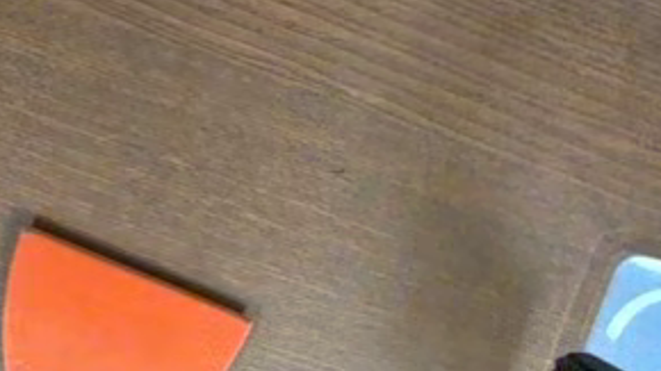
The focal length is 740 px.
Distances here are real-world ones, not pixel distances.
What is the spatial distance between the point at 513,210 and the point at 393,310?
0.208 feet

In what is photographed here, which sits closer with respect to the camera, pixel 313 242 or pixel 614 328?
pixel 313 242

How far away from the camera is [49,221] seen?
28.3 cm

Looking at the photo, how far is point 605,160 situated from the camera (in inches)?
12.62

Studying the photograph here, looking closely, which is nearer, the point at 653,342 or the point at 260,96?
the point at 260,96

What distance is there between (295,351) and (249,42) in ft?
0.41

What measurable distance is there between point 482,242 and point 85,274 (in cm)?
16.0

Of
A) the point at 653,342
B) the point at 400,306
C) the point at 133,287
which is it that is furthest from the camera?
the point at 653,342

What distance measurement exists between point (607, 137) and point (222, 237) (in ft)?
0.53

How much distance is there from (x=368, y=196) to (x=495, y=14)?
8.8cm

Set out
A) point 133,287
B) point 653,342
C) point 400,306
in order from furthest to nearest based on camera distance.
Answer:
point 653,342 → point 400,306 → point 133,287

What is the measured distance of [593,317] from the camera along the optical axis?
328mm

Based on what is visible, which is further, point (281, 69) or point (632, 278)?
point (632, 278)

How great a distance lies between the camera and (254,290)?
11.87 inches

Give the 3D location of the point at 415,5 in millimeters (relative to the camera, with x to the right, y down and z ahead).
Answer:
(33, -72, 299)

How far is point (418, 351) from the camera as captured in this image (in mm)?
317

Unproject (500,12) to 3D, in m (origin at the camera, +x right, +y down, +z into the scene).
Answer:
(0.066, -0.069, 0.306)

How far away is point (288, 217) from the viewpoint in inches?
11.82

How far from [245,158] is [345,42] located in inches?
2.39

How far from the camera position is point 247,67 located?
29.0 centimetres

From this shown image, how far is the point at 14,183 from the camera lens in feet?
0.92

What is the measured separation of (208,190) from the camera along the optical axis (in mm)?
293

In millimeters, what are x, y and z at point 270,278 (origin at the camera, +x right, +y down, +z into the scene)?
(-25, 37, 302)
